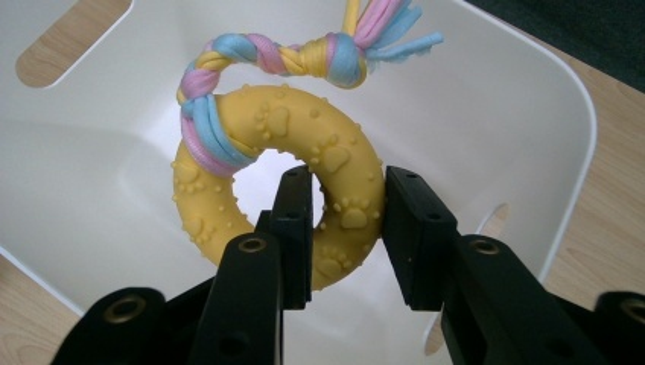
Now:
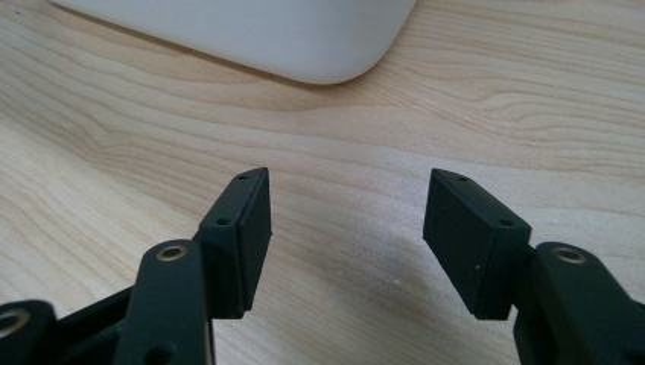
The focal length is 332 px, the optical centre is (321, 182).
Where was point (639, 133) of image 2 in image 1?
out of view
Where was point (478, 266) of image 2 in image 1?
on the gripper
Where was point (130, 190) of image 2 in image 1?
out of view
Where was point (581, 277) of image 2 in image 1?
on the gripper
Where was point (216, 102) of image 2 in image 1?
hidden
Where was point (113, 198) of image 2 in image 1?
out of view
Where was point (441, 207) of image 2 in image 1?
on the gripper
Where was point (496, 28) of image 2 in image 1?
hidden
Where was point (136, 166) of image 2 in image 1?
out of view
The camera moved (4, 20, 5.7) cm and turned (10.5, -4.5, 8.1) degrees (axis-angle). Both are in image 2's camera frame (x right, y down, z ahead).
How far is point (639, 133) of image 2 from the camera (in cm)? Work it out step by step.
In image 1: out of view, so can't triangulate
Estimated depth ≈ 13.3 cm
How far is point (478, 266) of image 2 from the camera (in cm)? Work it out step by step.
In image 1: it moves with the camera, so can't triangulate
Estimated depth ≈ 7.5 cm
